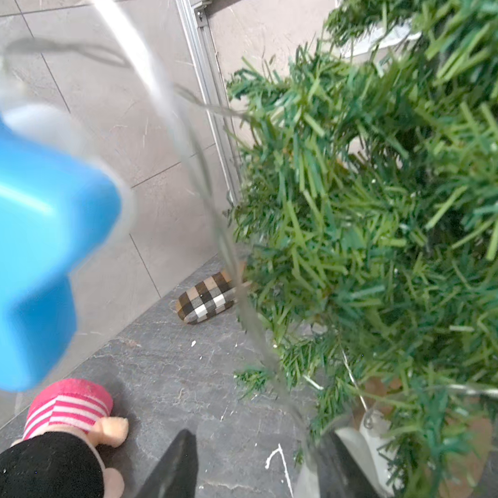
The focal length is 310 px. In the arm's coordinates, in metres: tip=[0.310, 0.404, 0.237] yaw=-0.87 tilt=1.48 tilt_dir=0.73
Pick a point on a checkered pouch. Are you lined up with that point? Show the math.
Checkered pouch: pixel (208, 298)
Going straight down, the gripper lands: below the picture
Gap right in the picture ≈ -0.130 m
Gap up in the picture ≈ 0.332 m
Picture right, in the arm's axes = (cos(yaw), sin(yaw)) = (cos(-0.87), sin(-0.87)) = (0.645, -0.764)
Picture up, in the arm's axes = (-sin(yaw), cos(yaw)) = (0.764, 0.645)
Move = gap right × picture right + gap up × picture up = -0.130 × (0.645, -0.764) + 0.332 × (0.764, 0.645) = (0.170, 0.313) m
New position = tip + move = (0.310, 0.404) + (0.170, 0.313) = (0.480, 0.717) m
Distance to move = √(0.170² + 0.313²) = 0.356 m
Lined up (within 0.02 m)? 0.356 ≥ 0.02, so no
